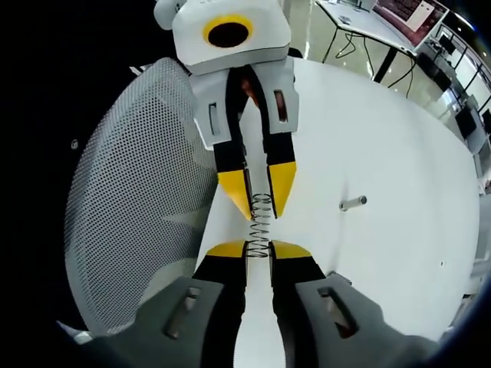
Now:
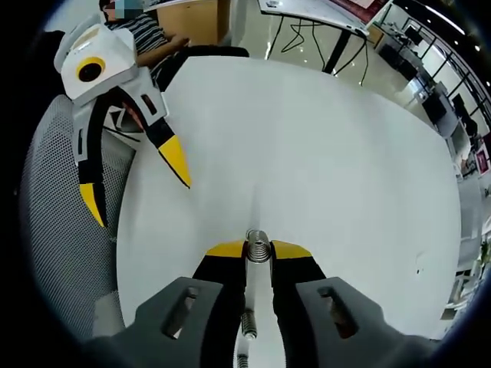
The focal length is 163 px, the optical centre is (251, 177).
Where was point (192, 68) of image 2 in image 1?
hidden
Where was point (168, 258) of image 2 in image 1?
[276, 228]
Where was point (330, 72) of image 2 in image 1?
[379, 81]
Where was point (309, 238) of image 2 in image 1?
[377, 217]
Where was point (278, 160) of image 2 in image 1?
[358, 156]
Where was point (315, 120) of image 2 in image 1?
[378, 129]
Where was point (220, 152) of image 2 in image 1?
[318, 144]
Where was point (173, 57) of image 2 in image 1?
hidden
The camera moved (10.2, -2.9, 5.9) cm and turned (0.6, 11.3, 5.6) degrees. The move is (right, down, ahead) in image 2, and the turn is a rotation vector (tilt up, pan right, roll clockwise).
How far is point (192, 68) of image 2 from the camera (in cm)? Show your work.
Match in image 1: hidden, so can't triangulate
Estimated depth ~ 30.1 cm
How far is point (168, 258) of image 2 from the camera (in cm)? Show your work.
Match in image 1: (276, 228)
Lens distortion: too large to triangulate
Estimated depth ~ 16.7 cm
